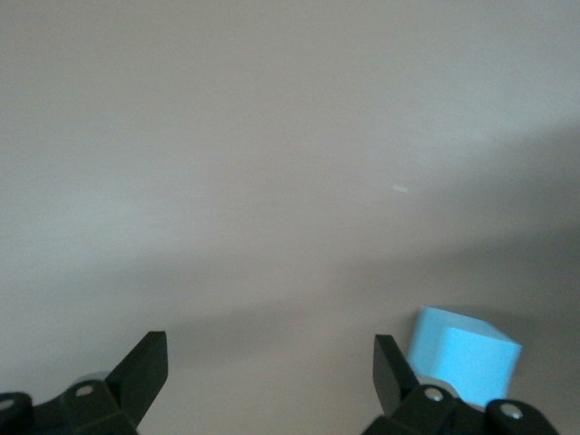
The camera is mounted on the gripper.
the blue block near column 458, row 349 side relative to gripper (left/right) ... right
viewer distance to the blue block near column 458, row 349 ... 28.6 cm
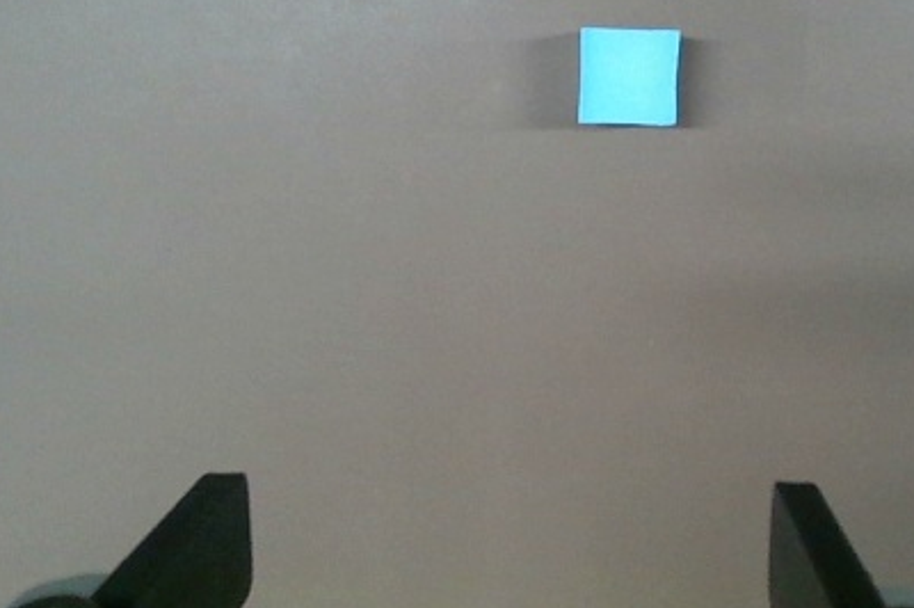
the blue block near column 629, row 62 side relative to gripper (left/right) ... right
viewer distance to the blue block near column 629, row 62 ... 54.9 cm
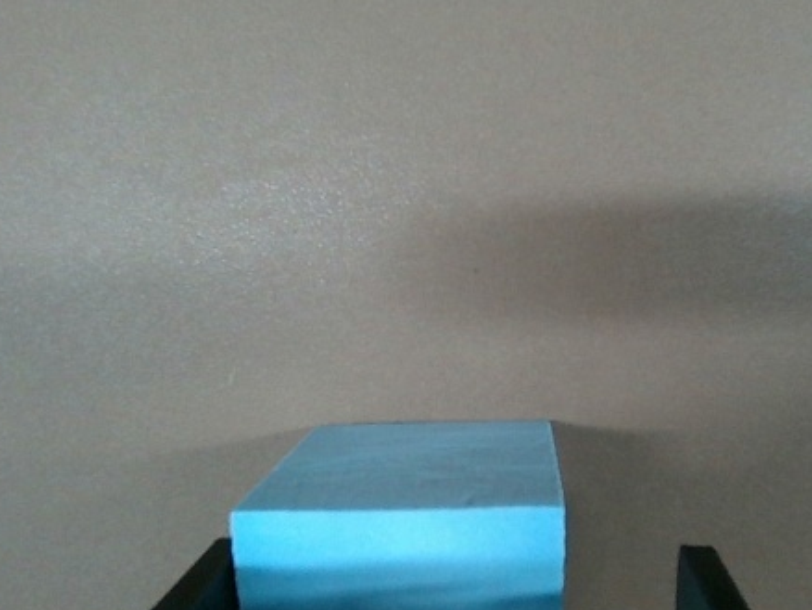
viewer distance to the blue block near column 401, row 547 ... 12.3 cm
